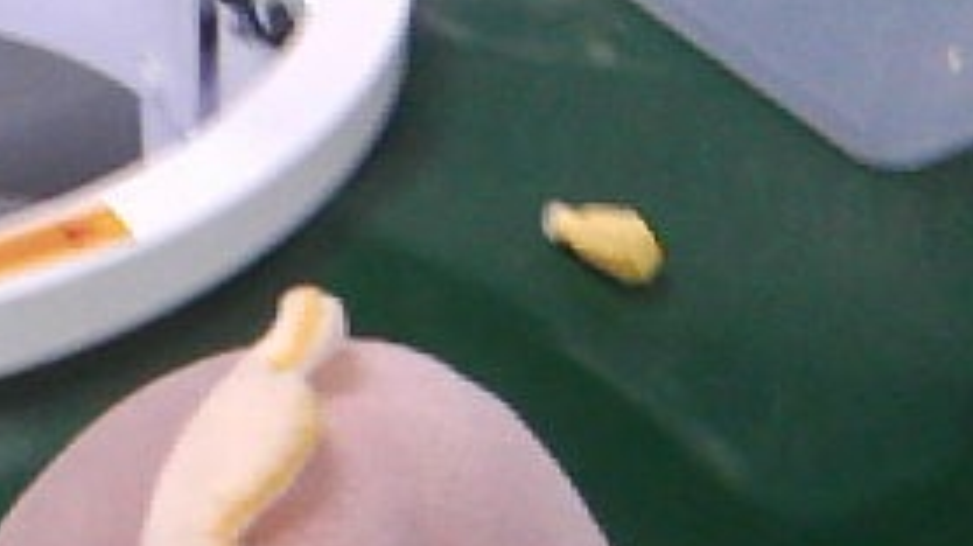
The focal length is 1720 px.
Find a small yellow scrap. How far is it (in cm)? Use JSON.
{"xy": [600, 239], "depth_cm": 65.7}
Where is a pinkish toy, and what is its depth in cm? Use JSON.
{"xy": [442, 540], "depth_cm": 12.8}
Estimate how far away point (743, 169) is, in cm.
71.2
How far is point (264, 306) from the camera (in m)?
0.646
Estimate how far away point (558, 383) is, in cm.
61.7
